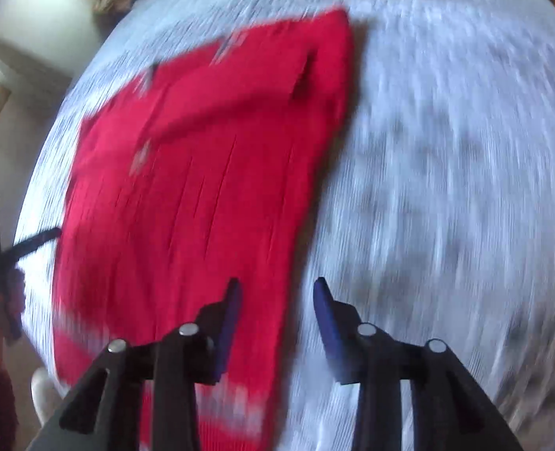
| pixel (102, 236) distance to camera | 0.240 m |
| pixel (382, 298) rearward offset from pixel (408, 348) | 0.059 m |
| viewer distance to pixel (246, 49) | 0.251 m |
